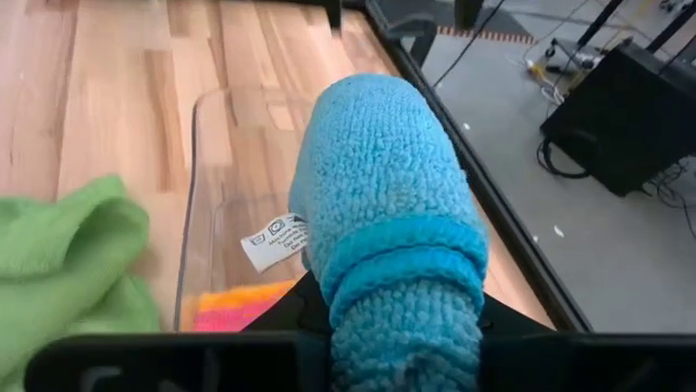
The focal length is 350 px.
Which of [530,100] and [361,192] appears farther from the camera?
[530,100]

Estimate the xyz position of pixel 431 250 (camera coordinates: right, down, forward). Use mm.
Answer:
(16, 10, 67)

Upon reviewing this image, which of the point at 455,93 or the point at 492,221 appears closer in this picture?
the point at 492,221

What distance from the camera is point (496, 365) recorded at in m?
0.054

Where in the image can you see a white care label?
(275, 240)

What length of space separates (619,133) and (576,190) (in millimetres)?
347

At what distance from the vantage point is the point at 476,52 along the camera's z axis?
8.502ft

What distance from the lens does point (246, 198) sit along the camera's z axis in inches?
12.46

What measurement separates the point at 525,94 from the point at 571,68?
0.606 meters

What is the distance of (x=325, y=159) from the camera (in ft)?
0.298

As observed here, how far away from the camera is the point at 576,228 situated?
5.663ft

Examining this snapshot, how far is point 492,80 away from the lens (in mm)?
2399

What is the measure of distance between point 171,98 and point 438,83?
2.066m

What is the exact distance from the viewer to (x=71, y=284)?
20.4cm

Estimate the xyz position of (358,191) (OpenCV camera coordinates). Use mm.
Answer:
(3, -2, 78)

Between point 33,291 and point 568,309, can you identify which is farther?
point 568,309

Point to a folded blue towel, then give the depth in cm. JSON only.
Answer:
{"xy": [380, 218], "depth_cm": 7.1}

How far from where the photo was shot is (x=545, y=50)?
9.510ft

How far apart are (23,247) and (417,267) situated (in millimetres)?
242
